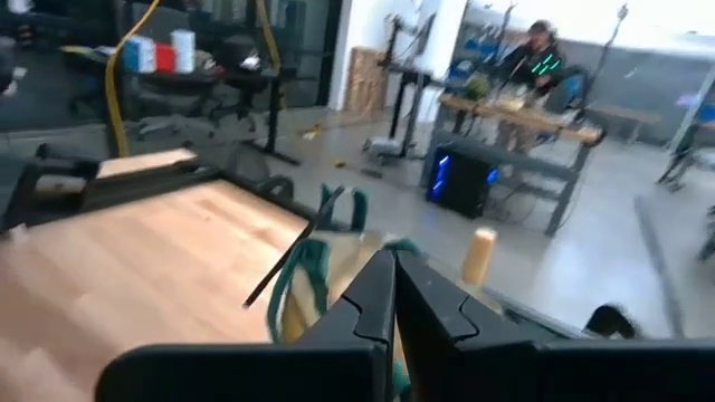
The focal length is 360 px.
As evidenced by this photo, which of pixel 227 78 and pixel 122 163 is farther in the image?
pixel 227 78

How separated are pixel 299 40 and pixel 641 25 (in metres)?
4.08

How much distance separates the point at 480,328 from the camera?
0.06 m

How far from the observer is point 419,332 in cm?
7.6

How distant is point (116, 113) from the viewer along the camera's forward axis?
208.2cm

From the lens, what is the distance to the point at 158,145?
3.00 metres

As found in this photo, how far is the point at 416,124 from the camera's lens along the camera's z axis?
145.88 inches

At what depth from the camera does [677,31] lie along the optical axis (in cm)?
405.1

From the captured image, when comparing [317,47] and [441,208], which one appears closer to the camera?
[441,208]

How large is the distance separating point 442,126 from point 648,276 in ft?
6.22

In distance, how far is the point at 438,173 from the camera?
287.6cm

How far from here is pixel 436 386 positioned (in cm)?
6.7

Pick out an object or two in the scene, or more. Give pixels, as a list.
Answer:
- bag (324, 278)

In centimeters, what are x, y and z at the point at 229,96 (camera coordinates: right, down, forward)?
(-136.2, -104.9, 361.8)

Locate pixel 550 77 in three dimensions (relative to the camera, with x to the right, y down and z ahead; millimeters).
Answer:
(1537, -1020, 2967)

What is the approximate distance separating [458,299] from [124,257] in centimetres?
48.4

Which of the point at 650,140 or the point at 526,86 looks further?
the point at 650,140

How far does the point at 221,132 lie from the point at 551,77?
298.7 centimetres
